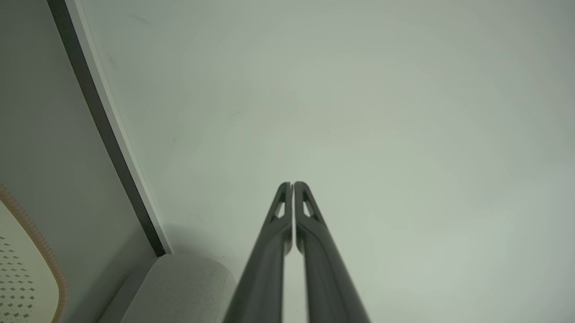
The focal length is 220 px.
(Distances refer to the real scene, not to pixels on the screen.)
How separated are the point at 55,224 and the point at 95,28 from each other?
1.442 ft

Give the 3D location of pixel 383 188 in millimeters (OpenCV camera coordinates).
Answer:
(295, 52, 670)

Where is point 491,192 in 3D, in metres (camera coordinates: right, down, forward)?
(0.651, 0.069, 0.674)

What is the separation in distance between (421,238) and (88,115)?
1089 millimetres

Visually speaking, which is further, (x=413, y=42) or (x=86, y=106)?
(x=86, y=106)

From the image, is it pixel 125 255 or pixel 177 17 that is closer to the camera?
pixel 177 17

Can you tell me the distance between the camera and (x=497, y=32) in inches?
17.73

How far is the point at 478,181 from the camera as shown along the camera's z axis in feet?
2.141

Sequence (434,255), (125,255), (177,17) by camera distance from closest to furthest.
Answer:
1. (177,17)
2. (125,255)
3. (434,255)

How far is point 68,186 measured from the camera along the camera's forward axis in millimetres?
486

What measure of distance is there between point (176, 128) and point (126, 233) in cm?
39.3

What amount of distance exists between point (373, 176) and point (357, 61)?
0.324 meters

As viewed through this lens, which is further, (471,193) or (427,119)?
(471,193)

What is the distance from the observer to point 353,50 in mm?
478

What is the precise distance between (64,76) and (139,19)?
220mm

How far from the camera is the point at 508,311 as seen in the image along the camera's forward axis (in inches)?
37.23

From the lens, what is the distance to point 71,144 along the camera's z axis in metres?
0.495

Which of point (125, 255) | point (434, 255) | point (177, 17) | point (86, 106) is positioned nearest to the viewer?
point (177, 17)

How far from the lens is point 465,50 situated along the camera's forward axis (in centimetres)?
47.2

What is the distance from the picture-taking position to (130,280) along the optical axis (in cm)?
61.0

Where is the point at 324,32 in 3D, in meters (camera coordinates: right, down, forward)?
(0.078, -0.297, 0.461)

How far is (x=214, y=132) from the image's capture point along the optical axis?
580 millimetres

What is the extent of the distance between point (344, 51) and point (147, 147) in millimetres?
568
